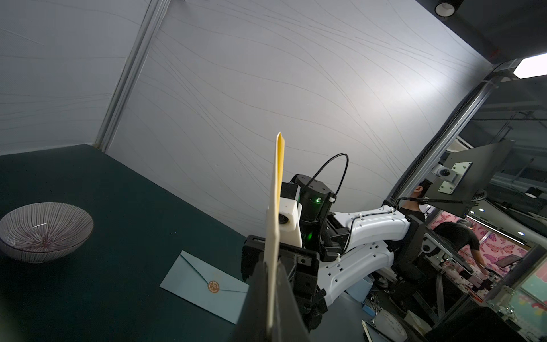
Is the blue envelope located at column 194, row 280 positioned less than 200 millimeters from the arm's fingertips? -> no
